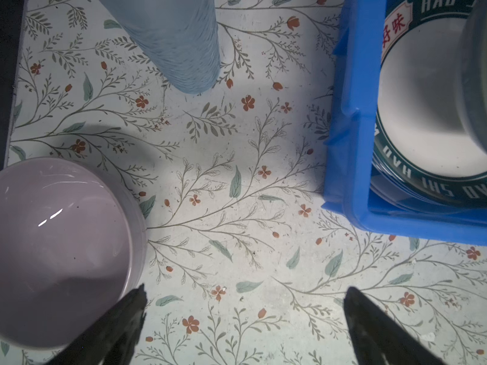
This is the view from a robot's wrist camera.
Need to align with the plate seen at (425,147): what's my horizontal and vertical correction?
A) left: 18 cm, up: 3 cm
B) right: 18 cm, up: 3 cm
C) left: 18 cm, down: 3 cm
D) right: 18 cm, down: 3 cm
B
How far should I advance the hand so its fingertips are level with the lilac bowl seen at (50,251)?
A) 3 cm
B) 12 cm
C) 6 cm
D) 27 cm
B
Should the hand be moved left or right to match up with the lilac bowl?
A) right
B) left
B
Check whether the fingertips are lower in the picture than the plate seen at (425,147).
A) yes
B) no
A
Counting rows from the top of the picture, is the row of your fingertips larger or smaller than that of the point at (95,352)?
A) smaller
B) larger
A
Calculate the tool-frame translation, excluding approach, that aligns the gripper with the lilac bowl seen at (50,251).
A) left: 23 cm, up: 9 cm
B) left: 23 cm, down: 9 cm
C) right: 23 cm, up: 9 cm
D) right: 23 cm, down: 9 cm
B
